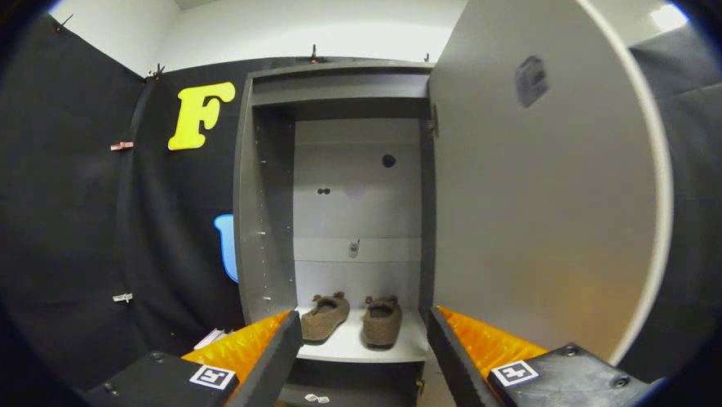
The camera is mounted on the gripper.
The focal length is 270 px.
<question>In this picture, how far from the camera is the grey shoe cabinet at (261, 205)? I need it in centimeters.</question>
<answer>Its depth is about 51.0cm.</answer>
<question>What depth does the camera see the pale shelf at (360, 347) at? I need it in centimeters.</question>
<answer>Looks like 46.6cm.</answer>
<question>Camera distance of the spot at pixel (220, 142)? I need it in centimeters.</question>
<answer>I'd say 89.1cm.</answer>
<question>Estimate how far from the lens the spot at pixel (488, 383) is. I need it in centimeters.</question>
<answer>Roughly 6.3cm.</answer>
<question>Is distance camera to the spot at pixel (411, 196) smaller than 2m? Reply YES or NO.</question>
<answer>YES</answer>
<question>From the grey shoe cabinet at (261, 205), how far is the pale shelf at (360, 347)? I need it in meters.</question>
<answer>Close to 0.384m.</answer>
